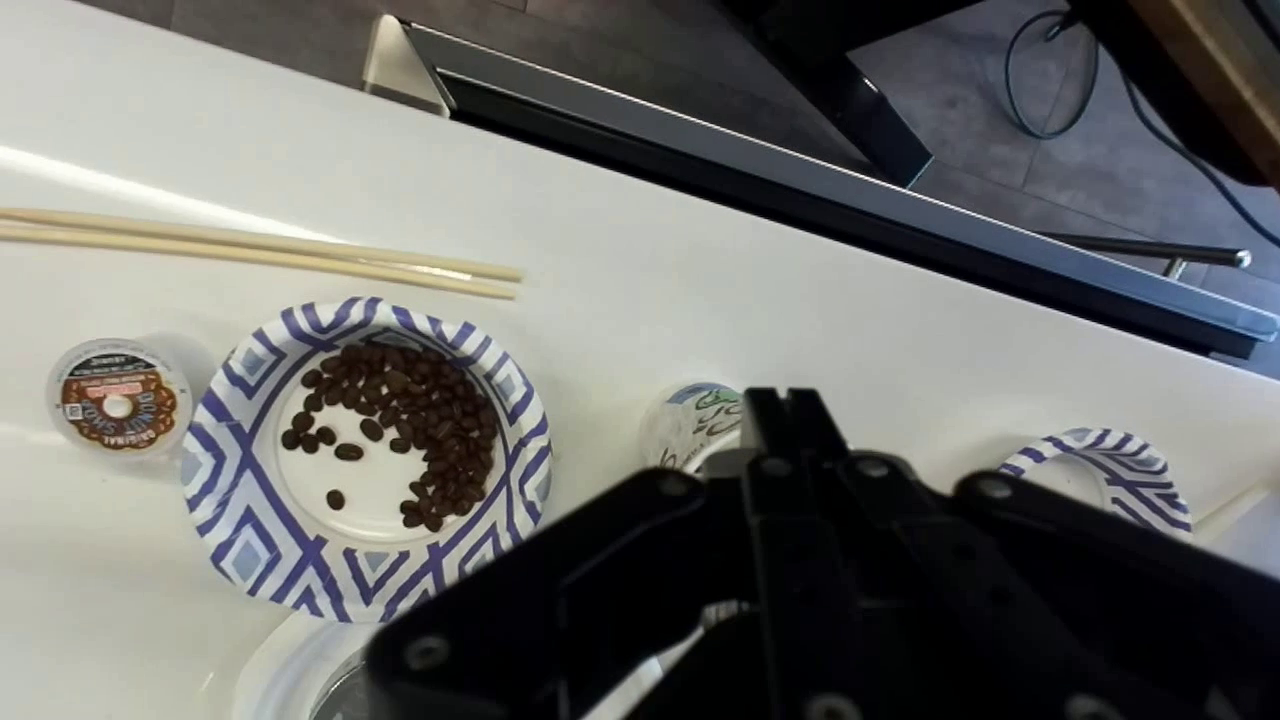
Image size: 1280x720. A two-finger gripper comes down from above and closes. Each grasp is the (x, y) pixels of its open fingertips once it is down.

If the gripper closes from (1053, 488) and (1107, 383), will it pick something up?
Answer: Yes

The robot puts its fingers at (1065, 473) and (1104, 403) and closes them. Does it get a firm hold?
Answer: Yes

